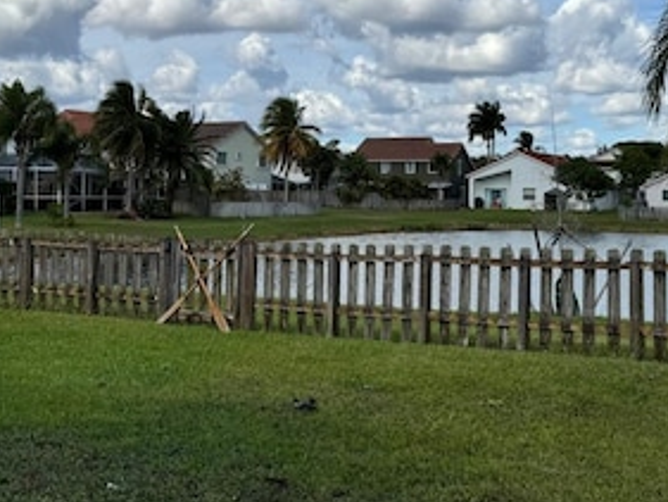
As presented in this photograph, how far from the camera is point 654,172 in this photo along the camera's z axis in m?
73.5

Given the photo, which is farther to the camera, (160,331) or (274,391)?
(160,331)

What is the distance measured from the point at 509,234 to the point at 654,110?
2861 centimetres

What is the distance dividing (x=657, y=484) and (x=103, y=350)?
5.26m

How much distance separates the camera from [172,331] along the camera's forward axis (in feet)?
35.1

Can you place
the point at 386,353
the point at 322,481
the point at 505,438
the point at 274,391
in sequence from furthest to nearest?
the point at 386,353 → the point at 274,391 → the point at 505,438 → the point at 322,481

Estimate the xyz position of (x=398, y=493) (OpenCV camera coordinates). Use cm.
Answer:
(29, 109, 493)

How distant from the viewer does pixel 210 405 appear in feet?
22.5

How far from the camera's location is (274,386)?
763 cm

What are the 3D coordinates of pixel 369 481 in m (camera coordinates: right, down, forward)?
(0.16, 1.07, 5.11)

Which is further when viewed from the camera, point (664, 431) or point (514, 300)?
point (514, 300)

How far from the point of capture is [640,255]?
940 centimetres

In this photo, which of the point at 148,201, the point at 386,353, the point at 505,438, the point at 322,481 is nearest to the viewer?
the point at 322,481

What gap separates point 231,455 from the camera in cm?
549

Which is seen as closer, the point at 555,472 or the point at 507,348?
the point at 555,472

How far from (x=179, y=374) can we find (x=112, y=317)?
403 cm

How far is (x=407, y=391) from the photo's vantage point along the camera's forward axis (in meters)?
7.58

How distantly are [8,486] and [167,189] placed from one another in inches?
1901

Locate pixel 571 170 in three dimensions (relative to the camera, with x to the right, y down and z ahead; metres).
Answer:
(14.88, -5.11, 68.00)

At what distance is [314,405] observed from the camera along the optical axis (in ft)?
22.7

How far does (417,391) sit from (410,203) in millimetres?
69318

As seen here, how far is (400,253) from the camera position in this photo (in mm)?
10634

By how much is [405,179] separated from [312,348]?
68371mm
